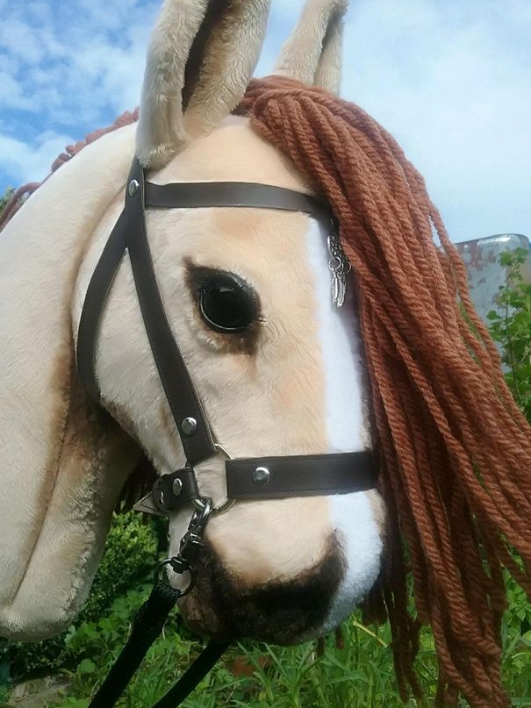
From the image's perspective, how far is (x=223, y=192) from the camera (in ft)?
2.67

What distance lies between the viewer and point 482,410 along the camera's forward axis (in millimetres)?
706

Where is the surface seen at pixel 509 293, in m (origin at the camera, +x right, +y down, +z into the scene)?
(0.97, -0.24, 2.54)

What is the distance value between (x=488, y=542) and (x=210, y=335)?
40 cm

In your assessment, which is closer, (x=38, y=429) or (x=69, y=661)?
(x=38, y=429)

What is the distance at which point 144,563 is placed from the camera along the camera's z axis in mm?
3172

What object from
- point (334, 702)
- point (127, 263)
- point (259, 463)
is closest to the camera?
point (259, 463)

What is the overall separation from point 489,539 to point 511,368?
6.89ft

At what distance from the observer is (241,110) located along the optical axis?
95cm

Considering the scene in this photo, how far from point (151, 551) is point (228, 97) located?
8.91ft

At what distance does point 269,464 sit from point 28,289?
47 cm

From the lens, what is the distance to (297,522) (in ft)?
2.22

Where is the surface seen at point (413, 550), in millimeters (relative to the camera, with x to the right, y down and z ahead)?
(167, 221, 725)

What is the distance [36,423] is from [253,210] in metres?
0.42

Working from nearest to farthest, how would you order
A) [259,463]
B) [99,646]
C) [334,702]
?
1. [259,463]
2. [334,702]
3. [99,646]

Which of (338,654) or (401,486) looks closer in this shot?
(401,486)

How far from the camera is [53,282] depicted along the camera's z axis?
3.03 ft

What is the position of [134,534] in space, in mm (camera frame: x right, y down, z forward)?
(-639, 883, 3172)

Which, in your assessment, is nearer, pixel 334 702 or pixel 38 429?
pixel 38 429

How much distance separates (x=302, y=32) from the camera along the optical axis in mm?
1051

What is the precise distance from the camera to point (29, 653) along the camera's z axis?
2.91 m

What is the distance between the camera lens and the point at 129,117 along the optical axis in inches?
43.6

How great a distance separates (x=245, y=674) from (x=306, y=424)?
1.84 m
